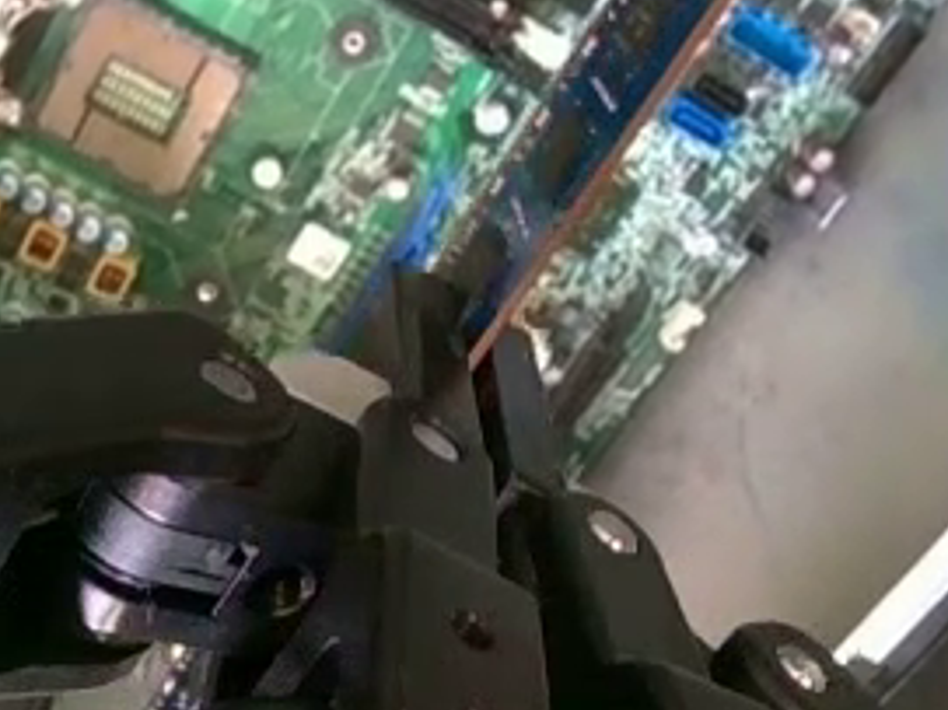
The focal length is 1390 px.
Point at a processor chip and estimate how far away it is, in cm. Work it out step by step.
Position in the image: (141, 99)
Edge pixels: (63, 56), (220, 134)
Size in the image = √((220 − 63)² + (134 − 56)²) = 175 px
Actual size ≈ 4.1 cm
Depth = focal length × actual size ÷ size in the image = 1390 × 4.1 ÷ 175 = 32.6 cm
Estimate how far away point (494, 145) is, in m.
0.347
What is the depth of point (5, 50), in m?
0.324
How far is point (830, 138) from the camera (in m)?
0.351
